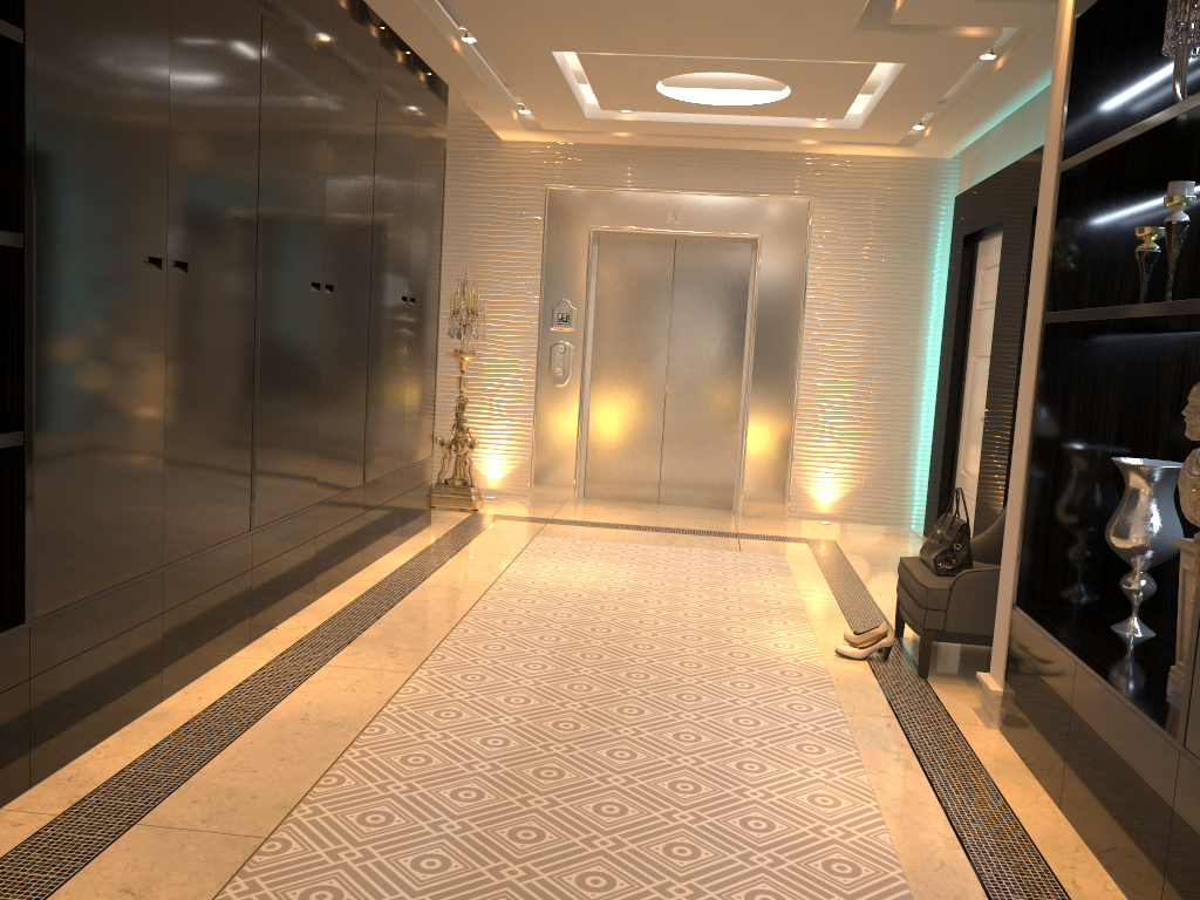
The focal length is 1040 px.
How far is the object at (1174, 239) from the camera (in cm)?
291.8
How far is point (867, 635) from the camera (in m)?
4.390
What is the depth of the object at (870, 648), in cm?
424.8
